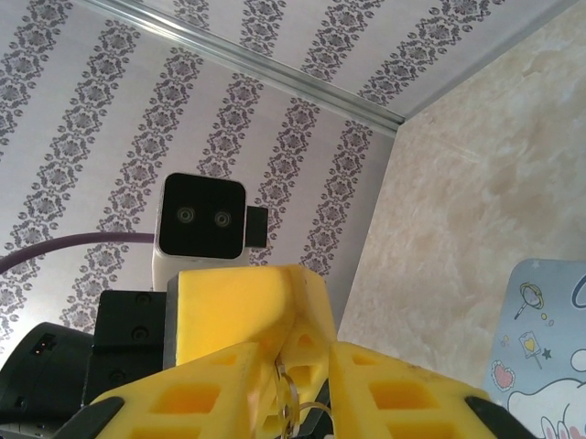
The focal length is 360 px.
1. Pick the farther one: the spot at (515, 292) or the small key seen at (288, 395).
the spot at (515, 292)
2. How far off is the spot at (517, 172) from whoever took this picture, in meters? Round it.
0.38 m
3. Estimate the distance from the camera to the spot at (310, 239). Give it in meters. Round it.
0.78 m
